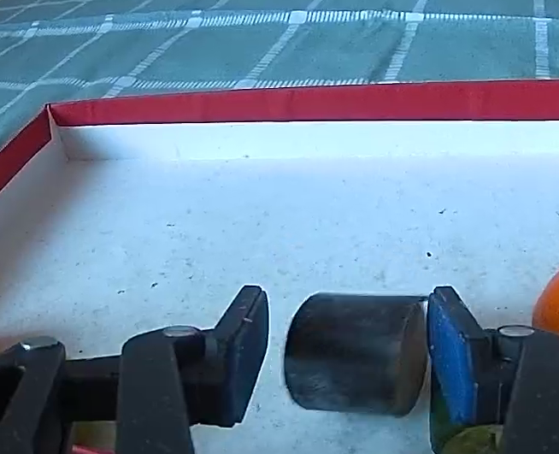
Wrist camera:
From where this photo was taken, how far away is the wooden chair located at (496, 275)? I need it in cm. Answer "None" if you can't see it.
None
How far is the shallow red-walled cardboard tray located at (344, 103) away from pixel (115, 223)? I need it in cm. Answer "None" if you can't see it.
roughly 12.0 centimetres
